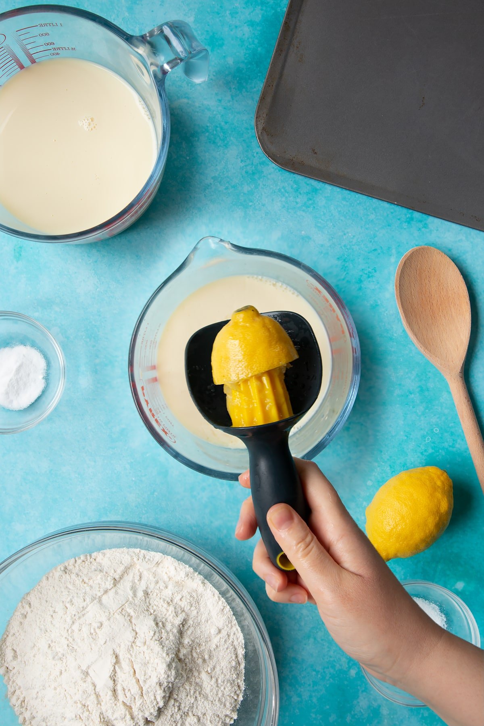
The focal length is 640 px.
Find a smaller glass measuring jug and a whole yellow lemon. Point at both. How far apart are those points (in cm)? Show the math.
Smaller glass measuring jug: pixel (203, 274), depth ≈ 43.4 cm
Whole yellow lemon: pixel (410, 512), depth ≈ 40.3 cm
Difference across the image ≈ 20.4 cm
Depth difference = 43.4 - 40.3 = 3.1 cm
Distance = sqrt(difference across the image^2 + depth difference^2) = sqrt(20.4^2 + 3.1^2) = 20.6 cm
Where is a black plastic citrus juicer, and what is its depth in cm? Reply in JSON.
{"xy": [265, 435], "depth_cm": 35.5}
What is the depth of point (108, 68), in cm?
42.9
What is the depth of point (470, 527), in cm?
44.7
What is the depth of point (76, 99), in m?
0.423
